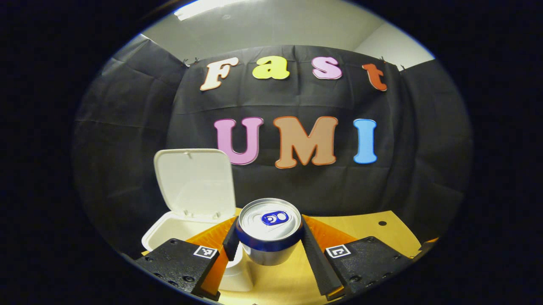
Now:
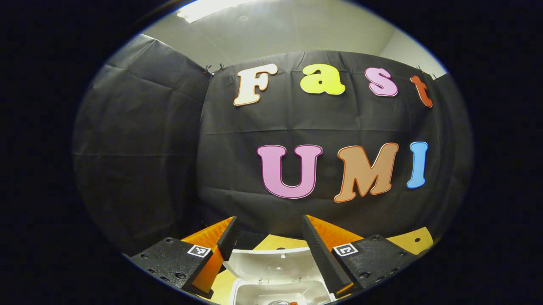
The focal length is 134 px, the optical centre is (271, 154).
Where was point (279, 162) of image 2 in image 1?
[230, 133]
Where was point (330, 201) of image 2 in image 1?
[274, 167]
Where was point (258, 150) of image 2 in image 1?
[215, 123]
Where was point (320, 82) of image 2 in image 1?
[268, 70]
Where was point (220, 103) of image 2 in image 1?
[191, 89]
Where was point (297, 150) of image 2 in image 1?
[243, 121]
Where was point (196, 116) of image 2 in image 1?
[170, 100]
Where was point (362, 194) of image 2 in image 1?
[303, 162]
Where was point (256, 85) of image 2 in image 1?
[219, 74]
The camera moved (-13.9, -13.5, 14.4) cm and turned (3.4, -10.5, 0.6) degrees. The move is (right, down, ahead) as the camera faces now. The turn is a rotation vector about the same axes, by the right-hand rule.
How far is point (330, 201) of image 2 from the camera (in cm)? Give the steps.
In image 1: (274, 167)
Lens distortion: too large to triangulate
Depth ~ 55.2 cm
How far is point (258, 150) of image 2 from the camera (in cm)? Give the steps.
In image 1: (215, 123)
Lens distortion: too large to triangulate
Depth ~ 65.2 cm
